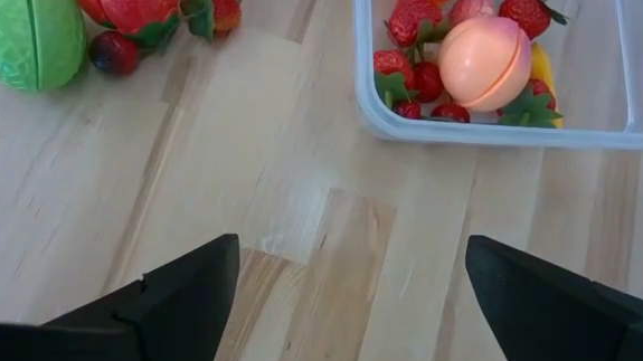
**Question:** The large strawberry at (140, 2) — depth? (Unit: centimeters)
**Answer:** 18.2

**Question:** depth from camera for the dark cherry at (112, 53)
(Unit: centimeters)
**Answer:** 18.9

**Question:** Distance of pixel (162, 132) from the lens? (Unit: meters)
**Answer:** 0.207

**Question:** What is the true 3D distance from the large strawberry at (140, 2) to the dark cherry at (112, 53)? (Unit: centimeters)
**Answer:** 3.0

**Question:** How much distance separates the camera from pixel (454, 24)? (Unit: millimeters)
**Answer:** 226

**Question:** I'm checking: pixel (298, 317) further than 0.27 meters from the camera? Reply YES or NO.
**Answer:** NO

